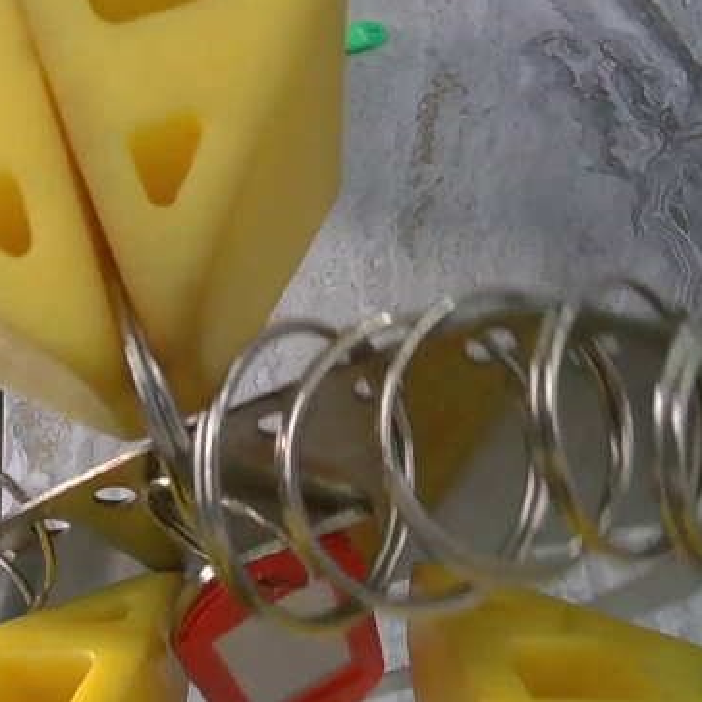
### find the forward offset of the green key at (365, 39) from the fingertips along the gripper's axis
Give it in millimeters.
around 340 millimeters

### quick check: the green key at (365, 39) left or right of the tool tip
right

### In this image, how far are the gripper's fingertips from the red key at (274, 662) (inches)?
around 0.3 inches

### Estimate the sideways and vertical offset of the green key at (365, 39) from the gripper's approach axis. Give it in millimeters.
right 38 millimeters, then up 37 millimeters

